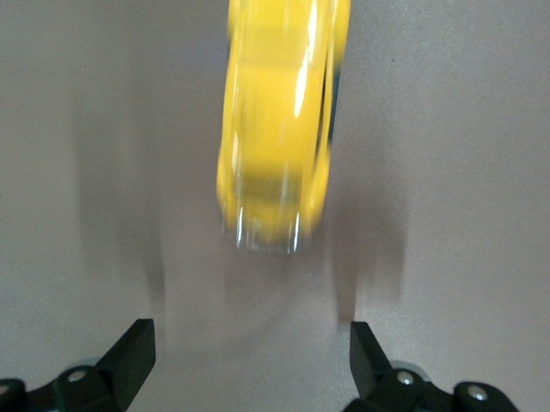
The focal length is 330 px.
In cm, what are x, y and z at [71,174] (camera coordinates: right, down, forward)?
(-10.1, -1.6, 16.2)

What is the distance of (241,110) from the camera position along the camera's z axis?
0.346ft

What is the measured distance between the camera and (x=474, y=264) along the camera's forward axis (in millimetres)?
147

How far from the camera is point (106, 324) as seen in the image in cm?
17.1

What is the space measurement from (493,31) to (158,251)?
0.17m

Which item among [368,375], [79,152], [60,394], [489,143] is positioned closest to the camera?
[60,394]

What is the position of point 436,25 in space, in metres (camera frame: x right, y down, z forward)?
(0.065, -0.075, 0.135)

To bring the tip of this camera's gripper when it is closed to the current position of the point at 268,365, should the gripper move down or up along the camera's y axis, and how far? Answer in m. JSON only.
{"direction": "down", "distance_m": 0.019}

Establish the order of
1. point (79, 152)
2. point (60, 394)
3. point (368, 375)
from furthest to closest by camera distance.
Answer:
point (79, 152)
point (368, 375)
point (60, 394)

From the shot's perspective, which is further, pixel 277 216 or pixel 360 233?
pixel 360 233

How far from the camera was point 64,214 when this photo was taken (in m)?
0.17

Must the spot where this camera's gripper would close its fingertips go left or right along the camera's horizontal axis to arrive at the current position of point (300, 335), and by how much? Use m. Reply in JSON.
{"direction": "right", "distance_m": 0.022}

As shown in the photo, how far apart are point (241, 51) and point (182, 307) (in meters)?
0.12

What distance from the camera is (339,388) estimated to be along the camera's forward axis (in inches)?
6.36

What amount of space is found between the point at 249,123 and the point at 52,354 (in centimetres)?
17.0

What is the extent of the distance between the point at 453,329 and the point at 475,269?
3.0 centimetres

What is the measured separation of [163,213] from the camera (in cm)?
16.0

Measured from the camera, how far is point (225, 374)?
0.549ft

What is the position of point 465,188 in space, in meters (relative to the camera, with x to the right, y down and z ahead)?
(0.081, -0.008, 0.143)

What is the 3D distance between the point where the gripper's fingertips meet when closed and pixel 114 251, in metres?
0.08

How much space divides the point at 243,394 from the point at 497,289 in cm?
13.1

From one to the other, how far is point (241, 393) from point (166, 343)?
46 mm

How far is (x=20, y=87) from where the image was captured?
0.16 meters

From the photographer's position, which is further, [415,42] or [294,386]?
[294,386]

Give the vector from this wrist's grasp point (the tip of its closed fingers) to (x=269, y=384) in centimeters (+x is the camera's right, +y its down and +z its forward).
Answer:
(0.7, 2.9, 0.2)

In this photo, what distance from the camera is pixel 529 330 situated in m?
0.15

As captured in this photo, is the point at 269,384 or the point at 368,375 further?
the point at 269,384
